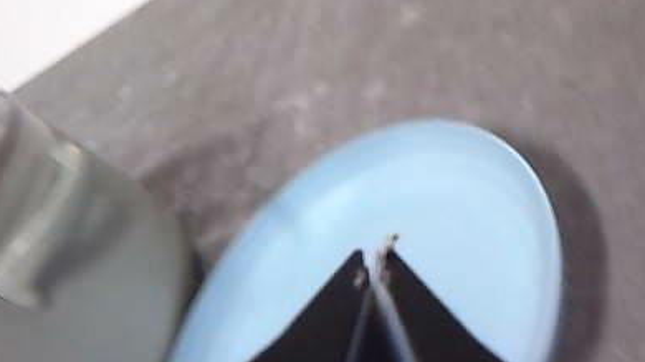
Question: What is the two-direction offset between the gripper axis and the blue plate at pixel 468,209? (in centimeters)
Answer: 4.2cm to the right, then 8.1cm down

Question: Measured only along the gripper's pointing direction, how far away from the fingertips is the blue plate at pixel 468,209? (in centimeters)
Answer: Approximately 17.7cm

